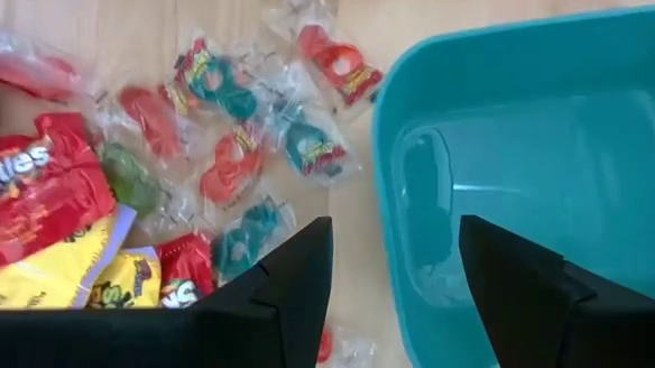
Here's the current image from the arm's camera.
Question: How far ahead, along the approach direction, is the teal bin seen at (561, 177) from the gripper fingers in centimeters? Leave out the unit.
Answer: 11.0

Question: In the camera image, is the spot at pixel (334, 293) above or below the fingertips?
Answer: below

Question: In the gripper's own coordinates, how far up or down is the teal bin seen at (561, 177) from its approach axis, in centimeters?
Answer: 2.7 down

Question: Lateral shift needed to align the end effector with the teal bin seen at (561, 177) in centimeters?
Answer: 11.4 right

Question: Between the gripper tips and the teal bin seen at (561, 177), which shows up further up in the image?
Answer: the teal bin seen at (561, 177)

